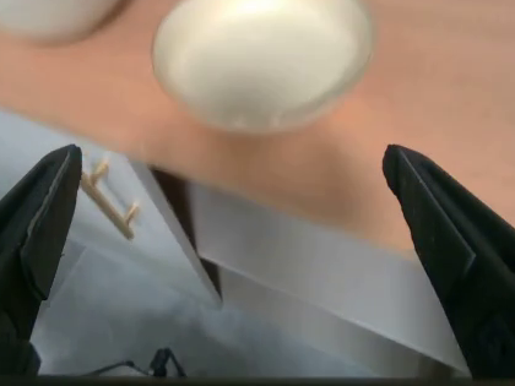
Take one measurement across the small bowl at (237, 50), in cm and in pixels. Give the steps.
True span: about 15.1 cm
Endpoints: (152, 50), (370, 50)
Span in the image = 370 - 152 = 218 px
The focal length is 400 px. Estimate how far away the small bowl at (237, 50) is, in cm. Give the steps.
Distance from the camera = focal length * true span / span in the image = 400 * 15.1 / 218 = 27.7 cm
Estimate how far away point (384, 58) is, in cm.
25.7
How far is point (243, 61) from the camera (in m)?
0.276
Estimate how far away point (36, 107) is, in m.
0.291
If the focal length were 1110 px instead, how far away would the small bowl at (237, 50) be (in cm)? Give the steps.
Distance from the camera = focal length * true span / span in the image = 1110 * 15.1 / 218 = 76.9 cm
